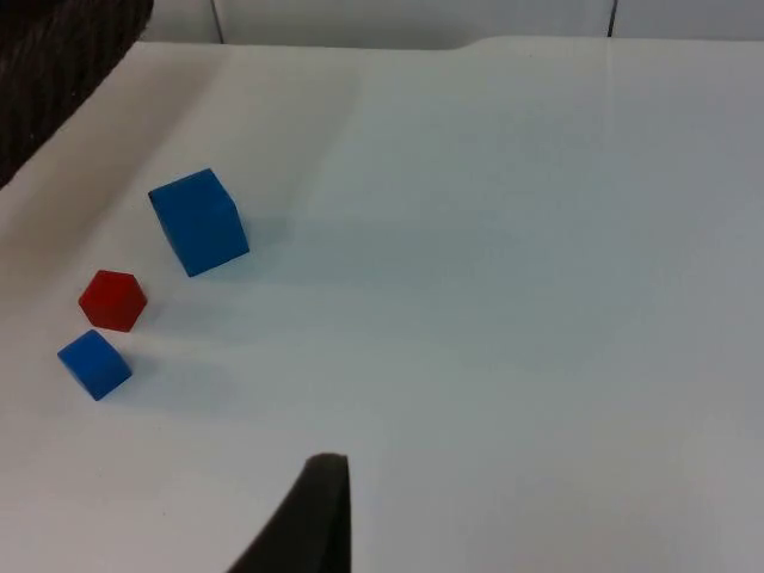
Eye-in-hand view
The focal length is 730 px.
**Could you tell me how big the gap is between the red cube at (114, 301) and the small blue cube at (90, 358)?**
0.023 m

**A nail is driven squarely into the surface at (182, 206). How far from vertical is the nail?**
0°

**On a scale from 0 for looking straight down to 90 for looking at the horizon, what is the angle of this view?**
42°

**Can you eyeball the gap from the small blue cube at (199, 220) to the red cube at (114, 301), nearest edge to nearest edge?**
0.032 m

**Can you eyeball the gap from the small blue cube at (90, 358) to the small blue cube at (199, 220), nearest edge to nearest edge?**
0.080 m

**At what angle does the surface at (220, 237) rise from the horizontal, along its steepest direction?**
89°

